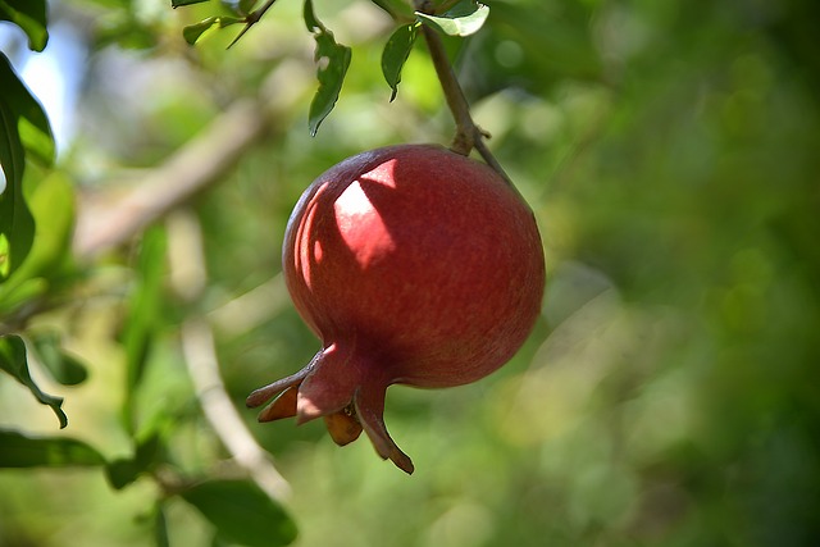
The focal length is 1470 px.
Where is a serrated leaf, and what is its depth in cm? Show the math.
Position in the image: (397, 54)
Endpoints: (391, 101), (406, 24)
Span in pixels = √((406 − 391)² + (101 − 24)²) = 78 px
Actual span ≈ 2.2 cm
Distance from the camera = focal length × actual span ÷ span in pixels = 1470 × 2.2 ÷ 78 = 41.5 cm
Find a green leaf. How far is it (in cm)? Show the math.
Position in the image: (144, 314)
Endpoints: (126, 424), (156, 227)
Span in pixels = √((156 − 126)² + (424 − 227)²) = 199 px
Actual span ≈ 7.5 cm
Distance from the camera = focal length × actual span ÷ span in pixels = 1470 × 7.5 ÷ 199 = 55.4 cm
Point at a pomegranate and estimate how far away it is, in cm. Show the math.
Position in the image: (404, 286)
Endpoints: (304, 422), (486, 165)
Span in pixels = √((486 − 304)² + (422 − 165)²) = 315 px
Actual span ≈ 8.7 cm
Distance from the camera = focal length × actual span ÷ span in pixels = 1470 × 8.7 ÷ 315 = 40.6 cm
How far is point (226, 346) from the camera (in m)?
0.796
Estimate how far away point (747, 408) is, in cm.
77.4
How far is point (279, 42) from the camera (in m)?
0.812
